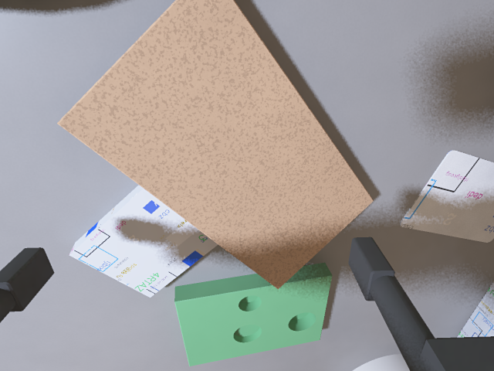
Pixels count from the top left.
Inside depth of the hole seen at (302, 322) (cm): 0.9
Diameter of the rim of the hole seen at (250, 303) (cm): 1.4
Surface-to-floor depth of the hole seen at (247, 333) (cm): 0.4
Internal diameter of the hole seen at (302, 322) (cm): 2.0
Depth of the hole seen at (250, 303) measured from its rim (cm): 0.6
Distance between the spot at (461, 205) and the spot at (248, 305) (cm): 14.9
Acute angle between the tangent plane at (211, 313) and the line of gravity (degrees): 90
